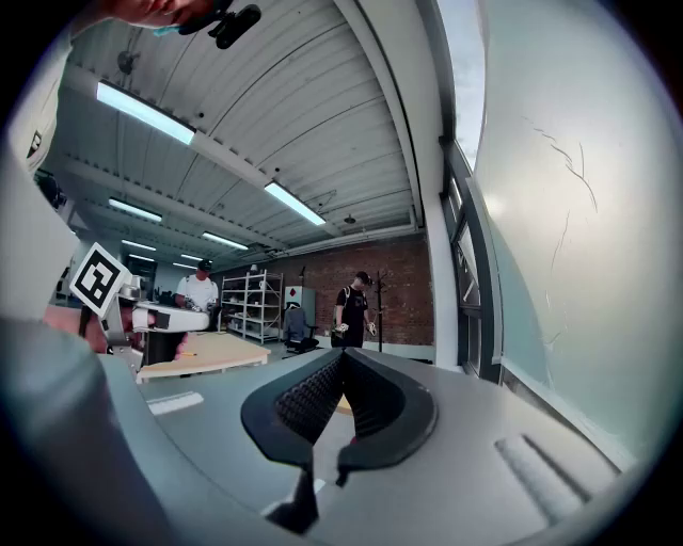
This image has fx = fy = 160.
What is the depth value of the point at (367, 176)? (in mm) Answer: 2102 millimeters
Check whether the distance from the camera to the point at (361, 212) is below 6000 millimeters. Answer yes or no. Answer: yes
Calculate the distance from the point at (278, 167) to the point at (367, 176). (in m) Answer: 1.256 meters
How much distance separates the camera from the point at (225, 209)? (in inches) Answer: 108.5 inches
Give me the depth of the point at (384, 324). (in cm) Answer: 310.4 centimeters
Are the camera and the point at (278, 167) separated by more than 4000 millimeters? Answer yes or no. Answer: no
